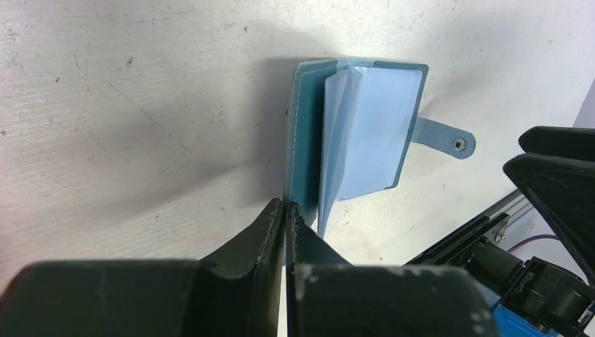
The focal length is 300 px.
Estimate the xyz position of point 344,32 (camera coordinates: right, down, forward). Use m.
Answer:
(0.029, -0.083, 0.179)

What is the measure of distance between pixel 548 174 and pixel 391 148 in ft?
0.331

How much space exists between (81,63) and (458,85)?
27.7 cm

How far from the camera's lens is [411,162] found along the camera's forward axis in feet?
0.913

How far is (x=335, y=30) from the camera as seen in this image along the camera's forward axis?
175 mm

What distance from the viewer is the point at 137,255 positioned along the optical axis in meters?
0.163

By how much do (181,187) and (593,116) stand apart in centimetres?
68.0

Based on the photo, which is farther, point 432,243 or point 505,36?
point 432,243

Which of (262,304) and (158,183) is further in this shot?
(158,183)

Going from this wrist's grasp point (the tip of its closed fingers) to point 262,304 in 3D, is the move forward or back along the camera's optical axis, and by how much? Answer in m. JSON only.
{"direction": "back", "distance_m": 0.077}

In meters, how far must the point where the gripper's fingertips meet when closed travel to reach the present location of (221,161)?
0.047

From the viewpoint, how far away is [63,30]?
0.110 metres

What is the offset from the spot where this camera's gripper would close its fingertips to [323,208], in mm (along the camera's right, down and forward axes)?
(20, 2, 11)

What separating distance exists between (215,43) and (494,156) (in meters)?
0.378

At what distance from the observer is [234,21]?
14.2 cm

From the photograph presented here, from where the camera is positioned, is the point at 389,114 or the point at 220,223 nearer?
the point at 220,223

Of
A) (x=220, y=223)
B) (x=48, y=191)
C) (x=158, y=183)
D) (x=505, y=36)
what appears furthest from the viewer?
(x=505, y=36)

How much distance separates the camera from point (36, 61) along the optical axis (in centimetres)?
10.9

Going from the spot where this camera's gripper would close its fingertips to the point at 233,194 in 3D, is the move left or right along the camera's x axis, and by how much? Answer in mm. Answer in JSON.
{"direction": "left", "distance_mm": 32}

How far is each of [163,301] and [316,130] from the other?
0.381ft

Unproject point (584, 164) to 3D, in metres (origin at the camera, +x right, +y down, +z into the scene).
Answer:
(0.129, -0.003, 0.134)

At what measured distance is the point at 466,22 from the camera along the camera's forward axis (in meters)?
0.239

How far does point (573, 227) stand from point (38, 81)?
0.238 m

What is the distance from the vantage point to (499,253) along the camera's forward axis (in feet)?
1.422

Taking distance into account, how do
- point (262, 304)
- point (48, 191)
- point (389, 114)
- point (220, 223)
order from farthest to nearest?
1. point (389, 114)
2. point (220, 223)
3. point (48, 191)
4. point (262, 304)

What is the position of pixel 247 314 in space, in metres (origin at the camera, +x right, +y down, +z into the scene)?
(-0.009, 0.026, 0.055)

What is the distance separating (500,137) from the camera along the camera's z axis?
36.8cm
